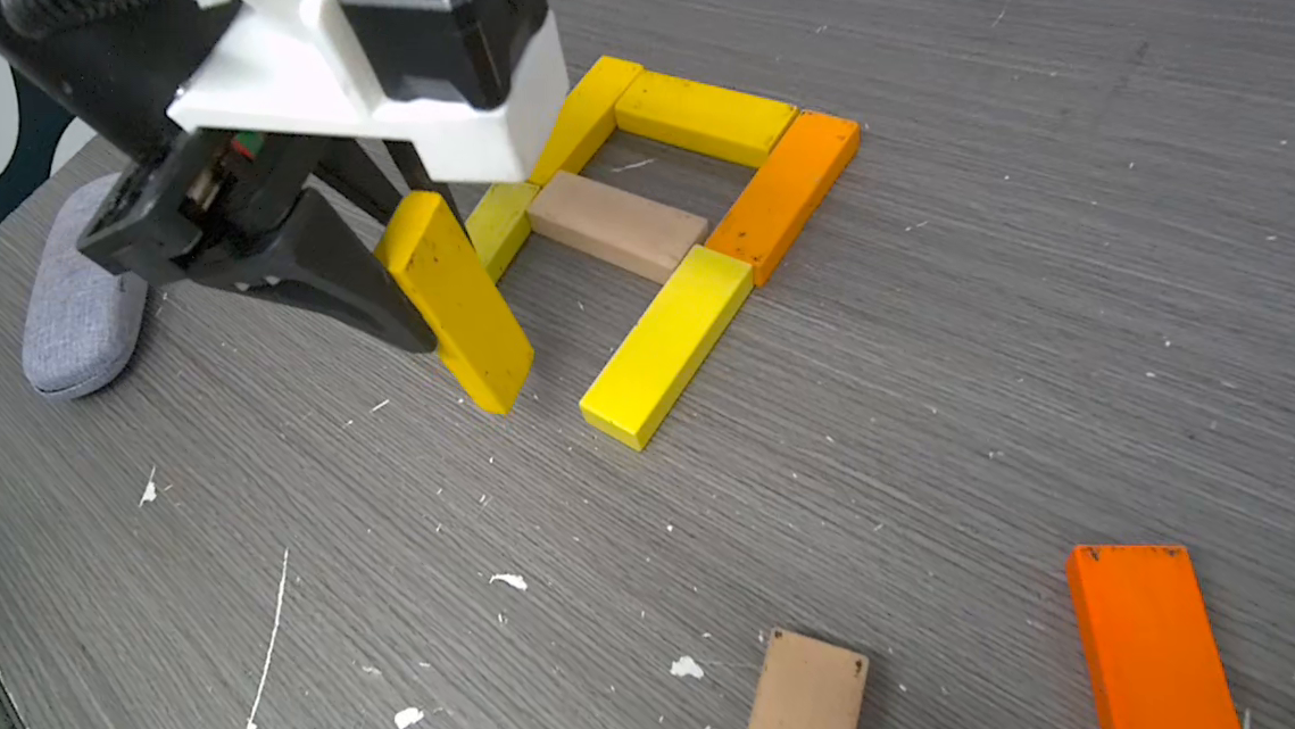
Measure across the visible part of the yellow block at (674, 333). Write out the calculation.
Real span ≈ 9.0 cm
Endpoints: (607, 432), (727, 256)
Span in the image = √((727 - 607)² + (432 - 256)²) = 213 px
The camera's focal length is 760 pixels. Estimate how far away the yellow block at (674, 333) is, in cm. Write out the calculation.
Distance = focal length × real span / span in the image = 760 × 9.0 / 213 = 32.1 cm
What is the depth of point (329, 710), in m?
0.301
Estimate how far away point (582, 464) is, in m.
0.320
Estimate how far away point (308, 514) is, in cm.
35.3
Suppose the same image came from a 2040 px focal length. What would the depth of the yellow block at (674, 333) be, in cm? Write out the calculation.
Distance = focal length × real span / span in the image = 2040 × 9.0 / 213 = 86.2 cm
